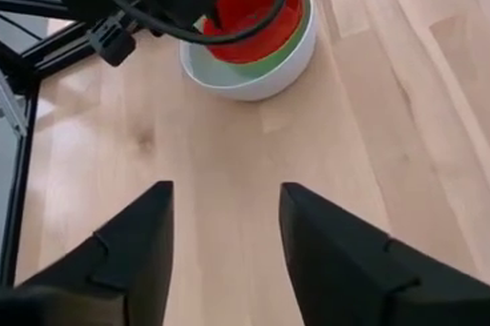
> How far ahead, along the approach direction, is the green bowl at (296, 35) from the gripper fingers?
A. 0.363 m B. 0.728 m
A
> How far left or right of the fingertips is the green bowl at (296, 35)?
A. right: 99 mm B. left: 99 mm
A
